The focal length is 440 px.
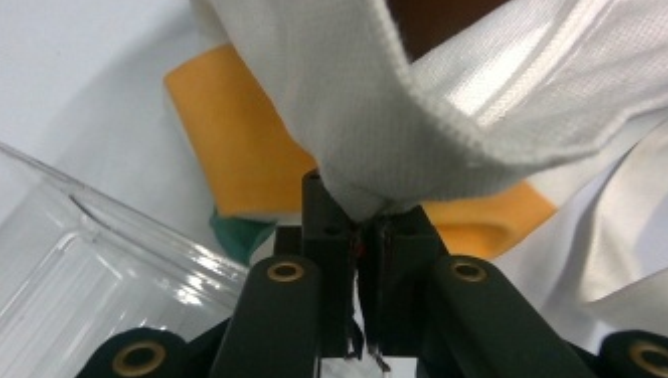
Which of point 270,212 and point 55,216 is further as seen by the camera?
point 55,216

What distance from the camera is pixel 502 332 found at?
6.2 centimetres

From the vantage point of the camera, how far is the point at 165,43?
10.31 inches

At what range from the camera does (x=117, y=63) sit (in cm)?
25.4

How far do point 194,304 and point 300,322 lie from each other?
0.144 metres

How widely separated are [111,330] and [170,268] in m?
0.035

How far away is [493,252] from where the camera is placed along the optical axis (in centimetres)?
18.5

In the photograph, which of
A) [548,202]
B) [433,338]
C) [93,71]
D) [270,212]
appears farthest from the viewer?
[93,71]

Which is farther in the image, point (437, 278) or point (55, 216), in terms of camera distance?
point (55, 216)

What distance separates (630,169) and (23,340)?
29.3 cm

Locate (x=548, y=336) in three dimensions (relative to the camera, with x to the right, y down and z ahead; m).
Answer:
(0.029, 0.020, 0.061)

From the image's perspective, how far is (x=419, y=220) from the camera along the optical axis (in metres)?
0.089

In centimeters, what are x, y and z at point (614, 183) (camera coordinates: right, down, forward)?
(13.5, -0.2, 21.7)

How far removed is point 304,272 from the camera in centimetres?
7.5

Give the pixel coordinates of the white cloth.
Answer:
(387,139)

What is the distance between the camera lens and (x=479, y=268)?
3.06 inches

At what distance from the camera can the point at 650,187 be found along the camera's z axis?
217mm

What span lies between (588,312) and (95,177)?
24.0 centimetres
